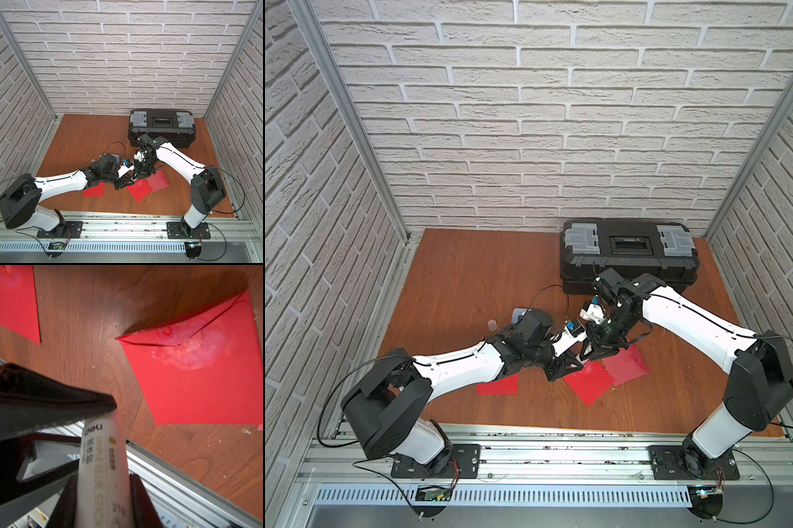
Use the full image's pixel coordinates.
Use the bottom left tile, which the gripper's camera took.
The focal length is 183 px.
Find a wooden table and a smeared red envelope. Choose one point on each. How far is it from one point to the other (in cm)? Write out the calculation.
Wooden table: pixel (108, 265), depth ≈ 16.2 cm
Smeared red envelope: pixel (201, 380), depth ≈ 17.5 cm
Gap across the image ≈ 13.0 cm
Depth gap = 17.5 - 16.2 = 1.3 cm
Distance = √(gap across the image² + depth gap²) = √(13.0² + 1.3²) = 13.1 cm
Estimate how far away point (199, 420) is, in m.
0.199
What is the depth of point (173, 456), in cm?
24.8
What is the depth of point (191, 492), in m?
0.077
